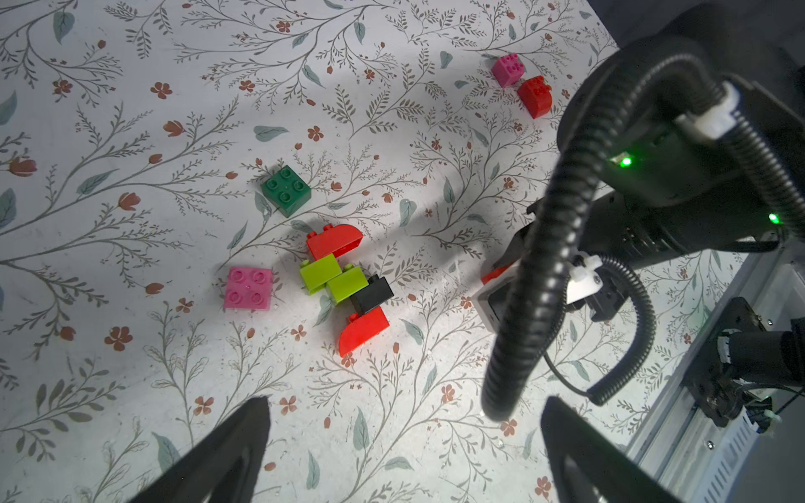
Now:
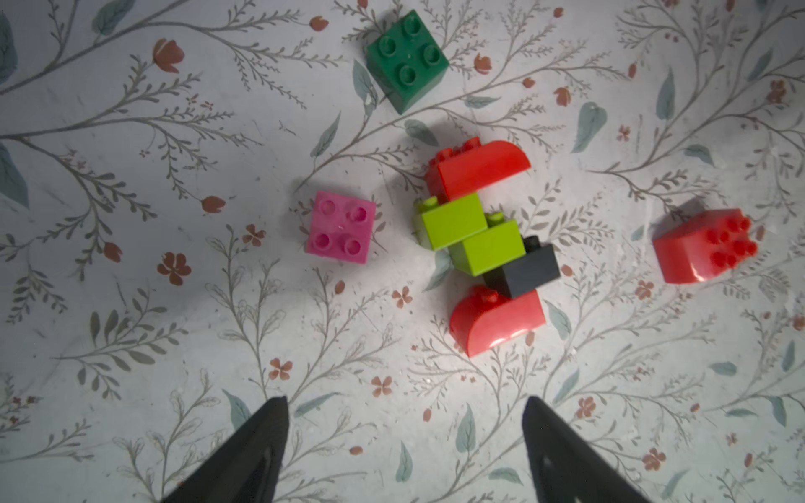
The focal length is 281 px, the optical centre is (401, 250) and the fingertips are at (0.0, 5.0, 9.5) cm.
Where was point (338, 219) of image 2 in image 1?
[246, 282]
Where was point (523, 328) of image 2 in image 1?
[376, 334]
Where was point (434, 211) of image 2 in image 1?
[307, 267]
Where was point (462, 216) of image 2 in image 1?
[325, 268]
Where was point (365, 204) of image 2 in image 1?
[263, 270]
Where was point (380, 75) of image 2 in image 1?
[271, 198]
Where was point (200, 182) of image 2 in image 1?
[145, 274]
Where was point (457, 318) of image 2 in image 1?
[337, 338]
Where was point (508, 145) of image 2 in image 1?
[349, 225]
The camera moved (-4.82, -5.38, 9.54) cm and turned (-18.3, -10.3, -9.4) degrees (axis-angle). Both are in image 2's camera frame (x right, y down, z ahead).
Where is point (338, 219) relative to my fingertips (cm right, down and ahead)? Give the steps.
Same point in image 1: (246, 282)
Lens distortion: small, but non-square pixels can throw off triangulation
Depth by eye ≈ 14.7 cm
Right of the camera = (x − centre x) × depth ÷ focal length = (338 − 401) × 14.7 ÷ 281 = -3.3 cm
Down from the camera = (y − centre y) × depth ÷ focal length = (219 − 250) × 14.7 ÷ 281 = -1.6 cm
Offset = (right, down, depth) − fingertips = (-3.3, -1.6, 14.7) − (0.0, 5.0, 9.5) = (-3.3, -6.6, 5.2) cm
Between the fingers? no
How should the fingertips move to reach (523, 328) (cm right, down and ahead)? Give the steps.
Same point in image 1: (376, 334)
Lens distortion: small
Corrected for the turn = (376, 334) rotated by (18.3, 10.3, 9.4) degrees = (421, 241)
Parallax in x = 421 − 523 = -102 px
Pixels from centre = 421 − 401 = 20 px
Depth = (focal length × move right − pixels from centre × move ahead) ÷ parallax = (281 × (-4.82) − 20 × 9.54) ÷ (-102) = (-1354.42 − 190.8) ÷ (-102) = -1545.22 ÷ (-102) = 15.1 cm
Right of the camera ≈ 6.5 cm
Down from the camera ≈ 4.0 cm
Offset = (right, down, depth) − fingertips = (6.5, 4.0, 15.1) − (0.0, 5.0, 9.5) = (6.5, -1.0, 5.6) cm
Between the fingers? no
